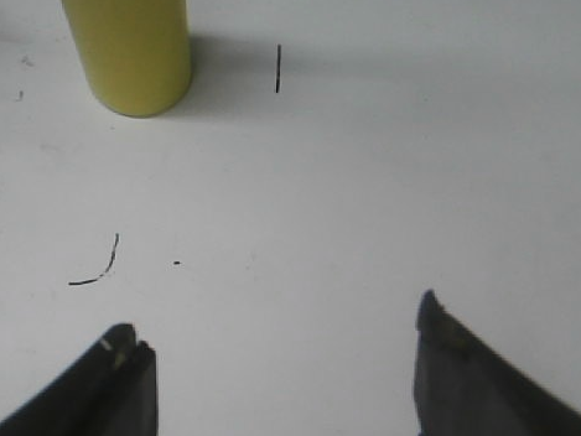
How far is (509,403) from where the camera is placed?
82 mm

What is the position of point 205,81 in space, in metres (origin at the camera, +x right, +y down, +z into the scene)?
(-0.054, -0.087, 0.382)

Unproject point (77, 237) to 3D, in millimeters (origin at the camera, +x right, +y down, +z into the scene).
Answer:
(-116, 10, 331)

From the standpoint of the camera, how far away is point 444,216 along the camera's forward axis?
0.359 meters

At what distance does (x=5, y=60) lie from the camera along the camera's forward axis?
1.218ft

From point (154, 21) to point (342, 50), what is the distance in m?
0.146

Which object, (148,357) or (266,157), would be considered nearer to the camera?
(148,357)

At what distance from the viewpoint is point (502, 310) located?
13.32 inches

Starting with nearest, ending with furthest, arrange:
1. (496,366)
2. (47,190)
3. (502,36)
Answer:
(496,366) < (47,190) < (502,36)

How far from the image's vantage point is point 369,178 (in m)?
0.365

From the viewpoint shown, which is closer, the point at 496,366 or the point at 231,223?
the point at 496,366

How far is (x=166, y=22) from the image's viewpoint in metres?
0.309

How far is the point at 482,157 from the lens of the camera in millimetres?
378

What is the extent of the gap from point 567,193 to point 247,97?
203mm

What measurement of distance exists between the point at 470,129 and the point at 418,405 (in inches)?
11.79

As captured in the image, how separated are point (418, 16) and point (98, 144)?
23.2cm

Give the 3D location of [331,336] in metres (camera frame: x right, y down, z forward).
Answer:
(0.021, 0.062, 0.323)

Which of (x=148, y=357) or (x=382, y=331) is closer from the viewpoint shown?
(x=148, y=357)

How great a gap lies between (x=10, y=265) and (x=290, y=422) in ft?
0.548

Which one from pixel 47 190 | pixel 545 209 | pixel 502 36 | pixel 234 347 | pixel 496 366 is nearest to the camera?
pixel 496 366

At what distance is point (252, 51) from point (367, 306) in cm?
18.1

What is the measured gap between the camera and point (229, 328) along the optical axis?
0.319 m

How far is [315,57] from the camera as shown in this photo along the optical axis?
398 mm
